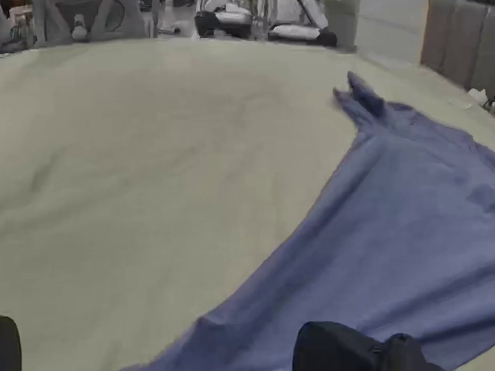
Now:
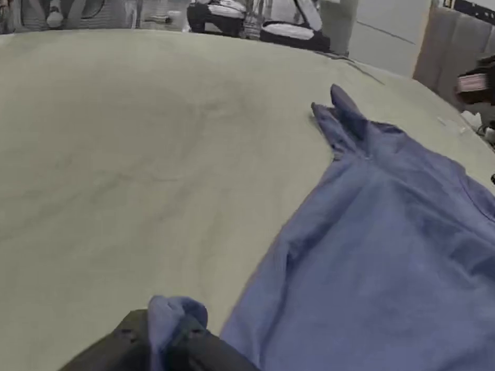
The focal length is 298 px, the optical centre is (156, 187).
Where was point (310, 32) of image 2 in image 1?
[316, 30]
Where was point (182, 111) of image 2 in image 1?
[223, 102]
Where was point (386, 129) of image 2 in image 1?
[400, 108]
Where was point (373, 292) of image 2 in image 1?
[407, 224]
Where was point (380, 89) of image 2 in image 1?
[390, 77]
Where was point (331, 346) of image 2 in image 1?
[383, 261]
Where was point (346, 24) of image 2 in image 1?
[350, 20]
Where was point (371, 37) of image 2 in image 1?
[376, 30]
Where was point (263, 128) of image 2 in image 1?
[294, 113]
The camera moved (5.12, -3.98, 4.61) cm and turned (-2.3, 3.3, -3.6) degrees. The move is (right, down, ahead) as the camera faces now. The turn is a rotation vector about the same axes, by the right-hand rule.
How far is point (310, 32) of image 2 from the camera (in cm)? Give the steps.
In image 1: (316, 30)
Lens distortion: too large to triangulate
Depth by eye: about 239.7 cm
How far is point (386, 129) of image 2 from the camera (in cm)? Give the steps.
In image 1: (400, 108)
Lens distortion: too large to triangulate
Depth by eye: about 39.2 cm
